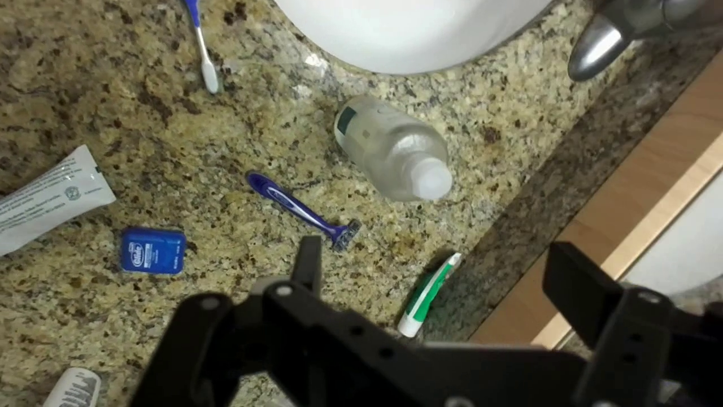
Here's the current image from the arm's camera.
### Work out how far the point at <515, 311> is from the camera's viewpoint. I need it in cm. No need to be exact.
40 centimetres

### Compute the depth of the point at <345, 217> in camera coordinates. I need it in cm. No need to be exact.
43 centimetres

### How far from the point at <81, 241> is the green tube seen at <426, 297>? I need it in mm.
345 millimetres

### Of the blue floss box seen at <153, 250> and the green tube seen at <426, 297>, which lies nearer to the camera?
the blue floss box

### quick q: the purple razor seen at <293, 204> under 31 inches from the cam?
yep

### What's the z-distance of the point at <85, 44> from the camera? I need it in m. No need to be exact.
0.31 metres

